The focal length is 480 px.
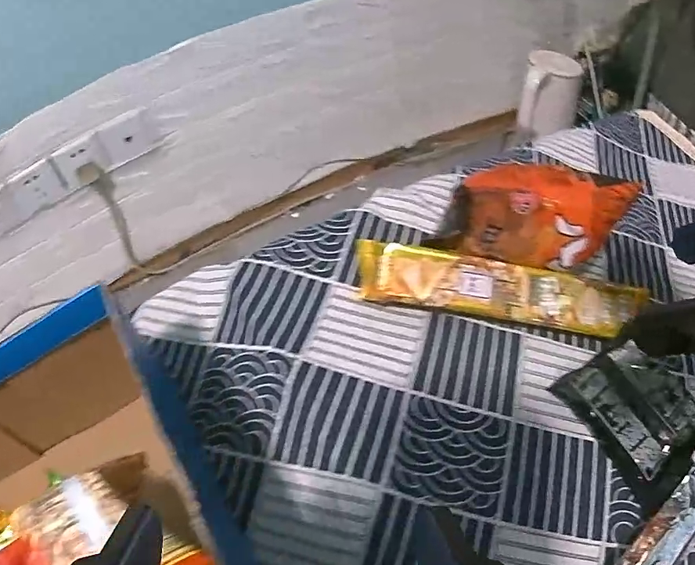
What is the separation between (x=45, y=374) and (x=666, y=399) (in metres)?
0.405

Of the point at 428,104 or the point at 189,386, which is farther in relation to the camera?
the point at 428,104

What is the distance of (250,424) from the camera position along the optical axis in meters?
0.293

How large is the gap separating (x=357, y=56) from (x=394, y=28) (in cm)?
9.5

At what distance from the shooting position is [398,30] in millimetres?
835

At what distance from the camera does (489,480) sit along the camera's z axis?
26.4 centimetres

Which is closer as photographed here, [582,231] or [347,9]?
[582,231]

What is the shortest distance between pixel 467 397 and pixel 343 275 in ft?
0.426

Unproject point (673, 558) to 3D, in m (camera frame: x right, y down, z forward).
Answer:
(0.192, 0.137, 0.191)

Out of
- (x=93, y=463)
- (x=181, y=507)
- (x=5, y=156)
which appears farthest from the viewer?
(x=5, y=156)

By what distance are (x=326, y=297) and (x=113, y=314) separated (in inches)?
6.50

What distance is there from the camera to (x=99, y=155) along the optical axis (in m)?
0.706

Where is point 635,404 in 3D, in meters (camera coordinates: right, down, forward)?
(0.193, 0.068, 0.271)

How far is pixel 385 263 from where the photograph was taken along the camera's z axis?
13.29 inches

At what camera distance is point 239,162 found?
2.847 ft

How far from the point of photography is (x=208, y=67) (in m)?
0.715

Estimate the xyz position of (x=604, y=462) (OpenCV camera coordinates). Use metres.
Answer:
(0.176, 0.108, 0.272)

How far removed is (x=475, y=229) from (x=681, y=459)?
20.4 centimetres

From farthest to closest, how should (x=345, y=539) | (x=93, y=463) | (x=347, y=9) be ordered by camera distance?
1. (x=347, y=9)
2. (x=93, y=463)
3. (x=345, y=539)

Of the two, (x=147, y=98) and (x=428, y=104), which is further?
(x=428, y=104)

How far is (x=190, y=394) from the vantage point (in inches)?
12.58

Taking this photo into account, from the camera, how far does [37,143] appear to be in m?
0.630

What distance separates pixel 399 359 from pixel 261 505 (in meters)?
0.133
